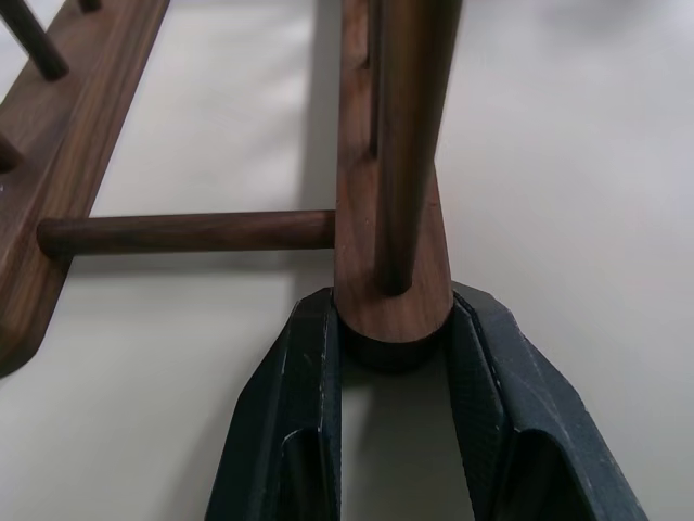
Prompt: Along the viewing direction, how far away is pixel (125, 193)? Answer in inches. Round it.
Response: about 5in

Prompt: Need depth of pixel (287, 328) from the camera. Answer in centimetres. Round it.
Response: about 8cm

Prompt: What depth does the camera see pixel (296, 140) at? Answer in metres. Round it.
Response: about 0.13m

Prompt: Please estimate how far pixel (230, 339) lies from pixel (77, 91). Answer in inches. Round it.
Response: about 4in

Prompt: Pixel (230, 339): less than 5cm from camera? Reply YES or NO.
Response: NO

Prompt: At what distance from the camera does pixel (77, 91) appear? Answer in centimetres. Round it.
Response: about 13cm

